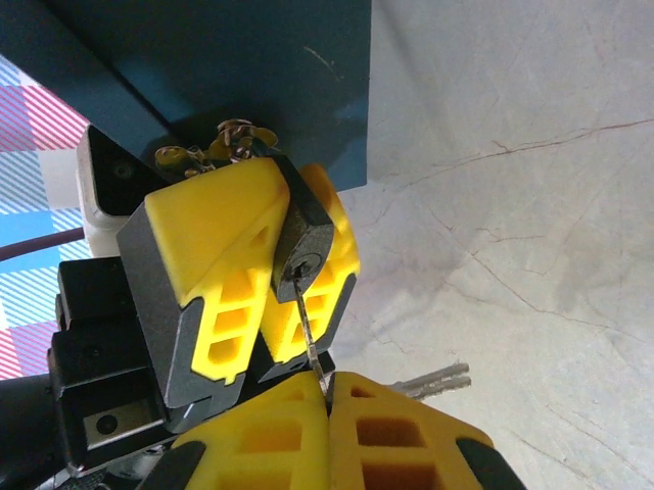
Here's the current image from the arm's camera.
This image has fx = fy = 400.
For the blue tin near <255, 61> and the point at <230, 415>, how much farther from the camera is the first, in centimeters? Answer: My estimate is 3.0 cm.
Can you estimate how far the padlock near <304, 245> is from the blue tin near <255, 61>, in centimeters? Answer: Around 4.9 cm.
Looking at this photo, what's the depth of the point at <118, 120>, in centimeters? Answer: Somewhere near 10.8 cm.
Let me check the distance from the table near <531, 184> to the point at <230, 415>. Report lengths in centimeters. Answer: About 10.6 cm apart.
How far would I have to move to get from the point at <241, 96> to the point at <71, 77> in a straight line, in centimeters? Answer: Roughly 4.1 cm.
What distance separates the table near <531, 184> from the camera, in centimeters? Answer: It's roughly 12.1 cm from the lens.
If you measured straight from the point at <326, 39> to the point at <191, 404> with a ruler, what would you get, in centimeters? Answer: Around 11.4 cm, point to point.
